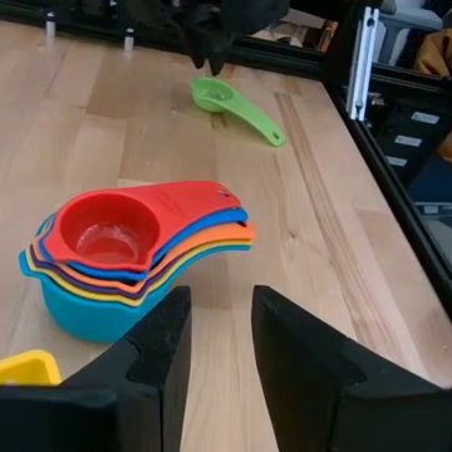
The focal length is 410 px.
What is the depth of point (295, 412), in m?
0.075
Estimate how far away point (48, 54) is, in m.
0.516
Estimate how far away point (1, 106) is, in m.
0.415
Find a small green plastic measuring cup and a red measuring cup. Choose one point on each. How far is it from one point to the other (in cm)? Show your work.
Small green plastic measuring cup: at (219, 99), depth ≈ 47.6 cm
Red measuring cup: at (118, 224), depth ≈ 25.9 cm
Offset across the image ≈ 17.1 cm
Depth offset = 47.6 − 25.9 = 21.7 cm
Distance = √(offset across the image² + depth offset²) = √(17.1² + 21.7²) = 27.6 cm
